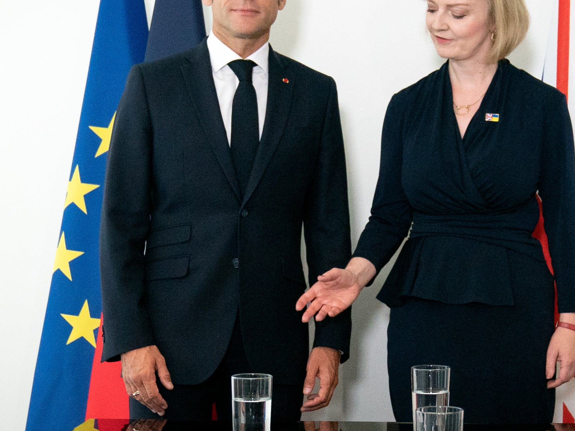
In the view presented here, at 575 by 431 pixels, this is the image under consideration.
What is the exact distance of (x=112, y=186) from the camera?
7.54 feet

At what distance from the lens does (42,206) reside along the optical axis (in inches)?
126

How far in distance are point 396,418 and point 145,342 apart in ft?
2.28

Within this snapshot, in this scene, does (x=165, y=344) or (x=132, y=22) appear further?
(x=132, y=22)

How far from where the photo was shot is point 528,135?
7.67 ft

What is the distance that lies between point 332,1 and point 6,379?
1798 millimetres

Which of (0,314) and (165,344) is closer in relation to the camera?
(165,344)

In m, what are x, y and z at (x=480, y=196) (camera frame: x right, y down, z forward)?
(0.52, -0.05, 2.31)

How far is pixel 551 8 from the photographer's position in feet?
9.89

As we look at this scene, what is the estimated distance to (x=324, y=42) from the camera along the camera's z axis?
10.2ft

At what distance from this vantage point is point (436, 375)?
160 cm

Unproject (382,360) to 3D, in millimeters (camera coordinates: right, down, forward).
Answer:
(340, 514, 3076)

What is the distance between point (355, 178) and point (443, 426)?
73.9 inches

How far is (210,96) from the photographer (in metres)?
2.40

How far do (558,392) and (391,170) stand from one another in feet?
3.19

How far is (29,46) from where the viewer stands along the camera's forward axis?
10.6ft

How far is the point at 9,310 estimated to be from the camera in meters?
3.22

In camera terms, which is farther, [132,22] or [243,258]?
[132,22]

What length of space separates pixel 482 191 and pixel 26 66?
1786 millimetres

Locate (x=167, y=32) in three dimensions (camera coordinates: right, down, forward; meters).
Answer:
(-0.40, -0.62, 3.00)

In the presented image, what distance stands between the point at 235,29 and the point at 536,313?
3.71 feet
